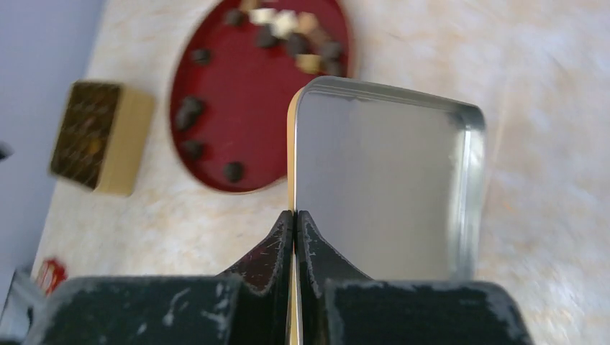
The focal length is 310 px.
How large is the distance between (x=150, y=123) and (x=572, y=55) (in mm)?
557

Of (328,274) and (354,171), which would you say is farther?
(354,171)

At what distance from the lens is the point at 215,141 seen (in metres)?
0.446

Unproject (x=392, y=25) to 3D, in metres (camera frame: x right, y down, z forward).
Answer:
(0.098, -0.168, 0.349)

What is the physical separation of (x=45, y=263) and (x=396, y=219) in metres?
0.695

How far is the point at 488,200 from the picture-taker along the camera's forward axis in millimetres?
277

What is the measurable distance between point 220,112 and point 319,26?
18.2cm

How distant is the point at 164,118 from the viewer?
1.690 feet

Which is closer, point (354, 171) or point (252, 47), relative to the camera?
point (354, 171)

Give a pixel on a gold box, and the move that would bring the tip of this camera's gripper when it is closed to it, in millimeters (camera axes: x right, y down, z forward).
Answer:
(97, 137), offset (-348, -83, 373)

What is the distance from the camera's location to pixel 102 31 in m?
0.670

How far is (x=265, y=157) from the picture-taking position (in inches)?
15.68

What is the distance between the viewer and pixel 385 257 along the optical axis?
192 millimetres

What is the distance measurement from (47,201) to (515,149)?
2.893 feet

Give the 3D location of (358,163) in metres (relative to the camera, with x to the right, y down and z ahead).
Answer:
(0.030, -0.006, 0.174)

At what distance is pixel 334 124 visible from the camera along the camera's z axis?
0.534 feet

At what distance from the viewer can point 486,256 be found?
0.270m

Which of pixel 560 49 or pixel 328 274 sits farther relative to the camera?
pixel 560 49
